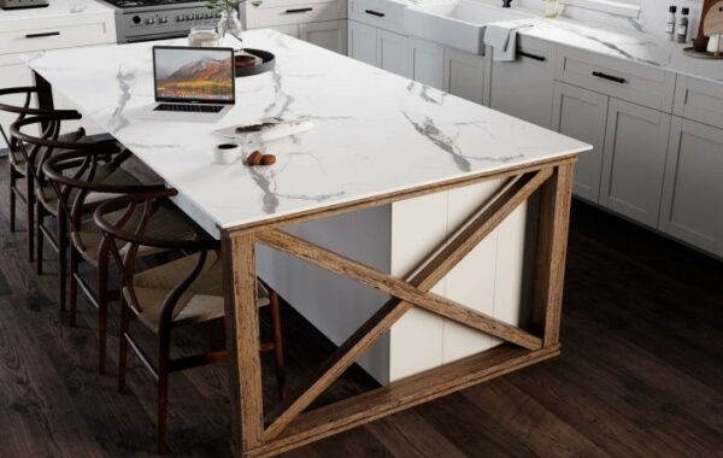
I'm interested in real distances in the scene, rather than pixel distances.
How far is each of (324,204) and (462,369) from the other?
96 cm

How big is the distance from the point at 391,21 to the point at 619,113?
6.90 feet

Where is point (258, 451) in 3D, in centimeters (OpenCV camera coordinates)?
(-32, 69, 290)

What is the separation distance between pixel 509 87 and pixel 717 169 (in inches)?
55.9

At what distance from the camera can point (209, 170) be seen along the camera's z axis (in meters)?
3.01

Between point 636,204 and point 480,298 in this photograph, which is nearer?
point 480,298

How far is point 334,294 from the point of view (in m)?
3.46

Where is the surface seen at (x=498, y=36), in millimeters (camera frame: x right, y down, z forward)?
(742, -1043, 5086)

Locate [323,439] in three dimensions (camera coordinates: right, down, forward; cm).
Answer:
(-12, 68, 302)

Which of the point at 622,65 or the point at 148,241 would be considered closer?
the point at 148,241

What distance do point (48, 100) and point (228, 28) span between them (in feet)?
3.15

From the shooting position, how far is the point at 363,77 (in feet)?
13.7

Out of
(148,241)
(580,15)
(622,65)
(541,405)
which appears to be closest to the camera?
(148,241)

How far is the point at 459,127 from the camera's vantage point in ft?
11.3

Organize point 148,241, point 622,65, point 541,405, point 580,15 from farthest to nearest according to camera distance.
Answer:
point 580,15 > point 622,65 > point 541,405 > point 148,241

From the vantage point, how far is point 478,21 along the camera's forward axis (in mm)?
5969

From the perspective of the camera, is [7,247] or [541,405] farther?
[7,247]

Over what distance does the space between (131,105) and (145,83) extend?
36cm

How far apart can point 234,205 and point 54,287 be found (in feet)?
5.63

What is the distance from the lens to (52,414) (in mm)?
3160

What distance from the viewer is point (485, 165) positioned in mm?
3014

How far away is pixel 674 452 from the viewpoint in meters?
2.96

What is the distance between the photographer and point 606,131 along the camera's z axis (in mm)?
4590
